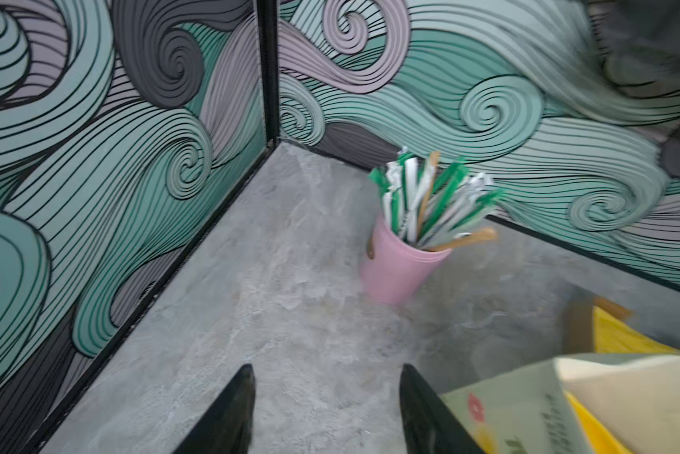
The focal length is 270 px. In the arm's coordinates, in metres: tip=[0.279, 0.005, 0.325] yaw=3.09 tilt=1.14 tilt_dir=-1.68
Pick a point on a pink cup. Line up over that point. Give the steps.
Pink cup: pixel (400, 265)
Spot straight below the gripper: (297, 424)
Offset right in the image ≈ 0.126 m
Offset up in the image ≈ 0.159 m
Image right, in the arm's axes = (cos(yaw), sin(yaw)) = (cos(3.09), sin(3.09)) = (-0.999, 0.052)
Image up, in the arm's axes = (-sin(yaw), cos(yaw)) = (-0.052, -0.999)
Move = offset right × image right + offset up × image up = 0.126 × (-0.999, 0.052) + 0.159 × (-0.052, -0.999) = (-0.134, -0.152) m
Target = tip + move = (0.279, 0.005) + (-0.134, -0.152) = (0.145, -0.147) m
Length of the move = √((-0.134)² + (-0.152)²) = 0.203 m
Lined up before the move (within 0.02 m)? 0.203 ≥ 0.02, so no
